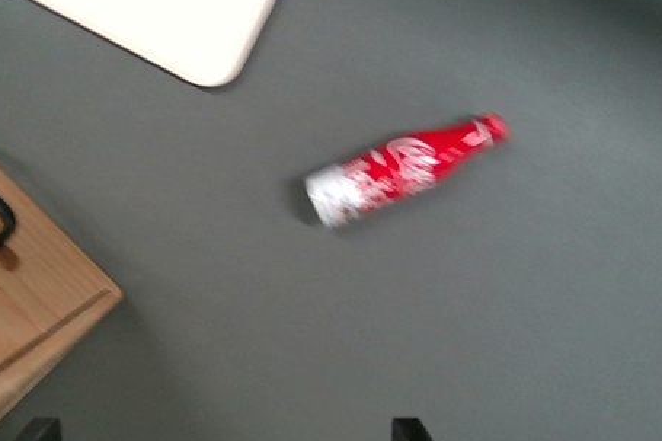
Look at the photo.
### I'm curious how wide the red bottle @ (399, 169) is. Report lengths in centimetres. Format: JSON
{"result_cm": 5.3}

